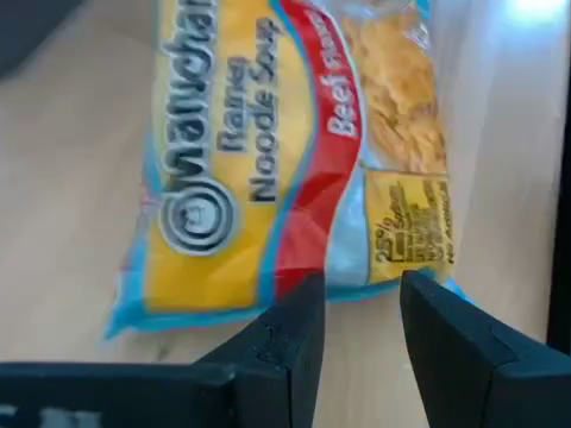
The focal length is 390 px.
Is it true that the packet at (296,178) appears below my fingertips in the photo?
No.

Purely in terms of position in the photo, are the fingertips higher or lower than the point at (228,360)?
The fingertips are higher in the photo.

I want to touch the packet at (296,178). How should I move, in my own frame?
Shift 2.0 cm left, 2.4 cm up and 2.7 cm forward.

